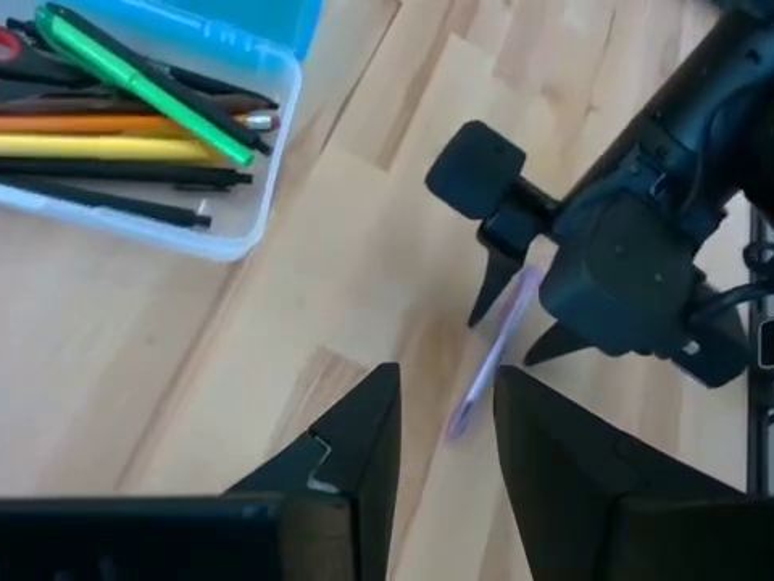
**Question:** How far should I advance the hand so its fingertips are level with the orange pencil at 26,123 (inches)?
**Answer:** 7.1 in

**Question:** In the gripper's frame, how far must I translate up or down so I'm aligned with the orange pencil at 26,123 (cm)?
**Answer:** 4.9 cm up

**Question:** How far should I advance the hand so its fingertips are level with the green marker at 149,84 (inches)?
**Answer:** 8.3 in

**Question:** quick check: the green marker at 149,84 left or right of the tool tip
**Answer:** left

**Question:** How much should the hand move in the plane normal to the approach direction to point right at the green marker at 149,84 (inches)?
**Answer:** 5.9 in to the left and 2.7 in up

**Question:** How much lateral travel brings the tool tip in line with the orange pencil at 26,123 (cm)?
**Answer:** 20.1 cm to the left

